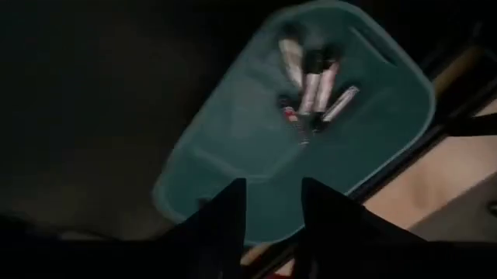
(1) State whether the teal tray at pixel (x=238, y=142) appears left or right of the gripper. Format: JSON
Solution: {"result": "left"}
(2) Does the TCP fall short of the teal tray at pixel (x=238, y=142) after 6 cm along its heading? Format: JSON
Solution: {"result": true}
